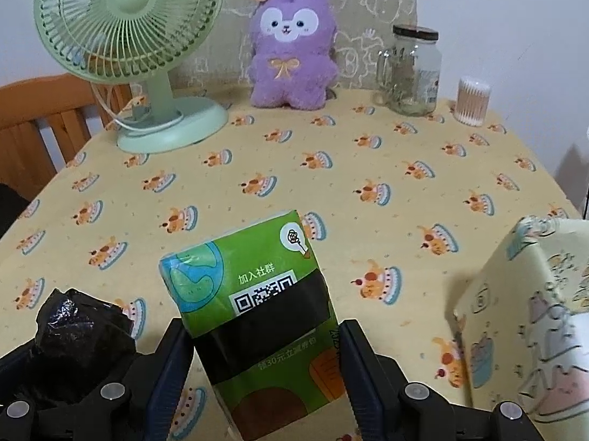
* **distance from camera to the bench seen at (375, 174):** 339 millimetres.
* **the green tissue pack seen at (262, 319) grasp width:** 49 millimetres.
